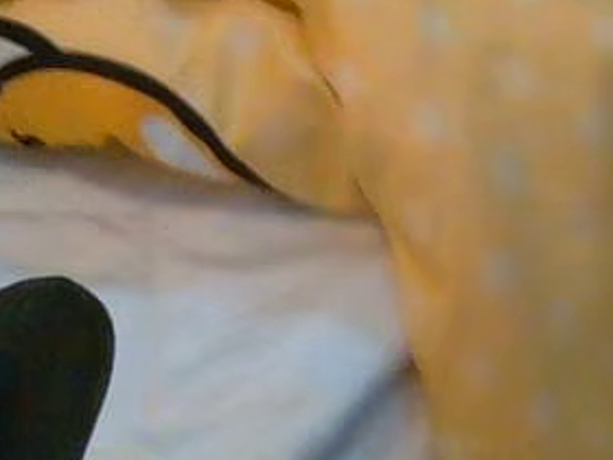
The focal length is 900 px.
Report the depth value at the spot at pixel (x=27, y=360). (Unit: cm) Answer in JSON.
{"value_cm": 7.9}

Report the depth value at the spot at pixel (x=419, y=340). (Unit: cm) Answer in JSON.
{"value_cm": 24.6}

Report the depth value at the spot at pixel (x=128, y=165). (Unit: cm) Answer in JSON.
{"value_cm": 30.8}

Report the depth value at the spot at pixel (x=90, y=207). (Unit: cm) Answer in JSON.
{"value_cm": 29.8}

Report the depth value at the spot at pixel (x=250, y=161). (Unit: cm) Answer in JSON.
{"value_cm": 25.9}

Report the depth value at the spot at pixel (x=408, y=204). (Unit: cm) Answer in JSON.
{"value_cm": 23.7}

